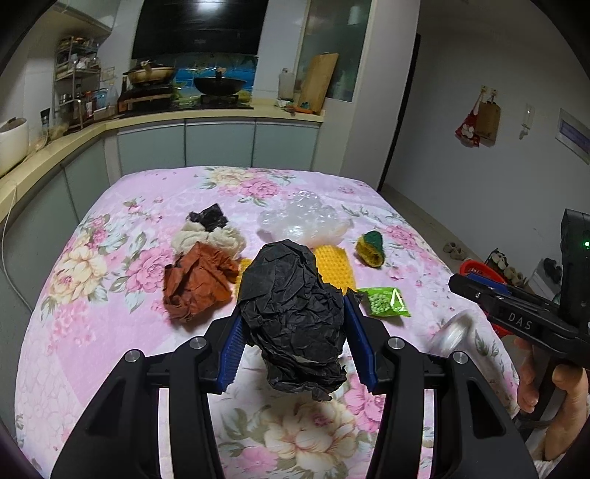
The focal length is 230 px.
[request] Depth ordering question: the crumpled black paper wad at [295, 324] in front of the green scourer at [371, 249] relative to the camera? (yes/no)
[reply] Yes.
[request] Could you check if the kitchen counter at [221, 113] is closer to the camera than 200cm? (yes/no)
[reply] Yes.
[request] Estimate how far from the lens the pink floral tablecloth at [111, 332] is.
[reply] 16.3cm or so.
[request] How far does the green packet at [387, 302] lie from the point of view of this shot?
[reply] Maybe 23.7cm.
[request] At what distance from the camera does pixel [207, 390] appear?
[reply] Approximately 6.0cm.
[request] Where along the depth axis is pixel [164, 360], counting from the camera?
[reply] Somewhere near 6.8cm.
